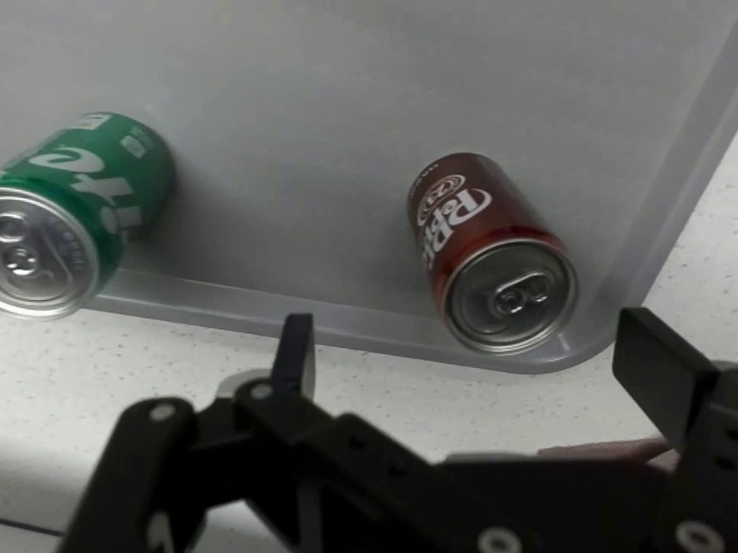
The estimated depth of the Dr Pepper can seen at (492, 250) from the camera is 0.212 meters.
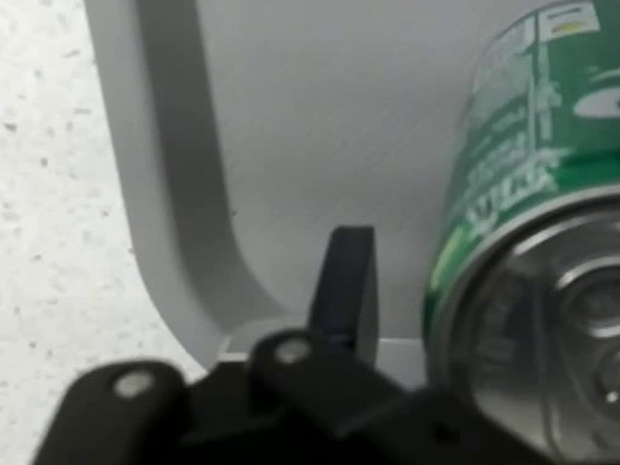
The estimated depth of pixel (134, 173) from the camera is 0.219 meters.
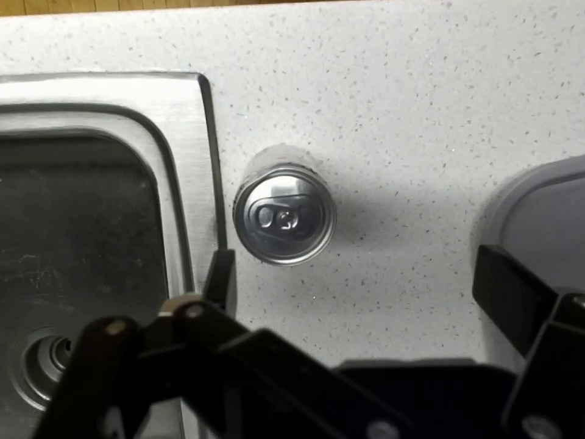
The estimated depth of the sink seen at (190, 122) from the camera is 0.318 meters.
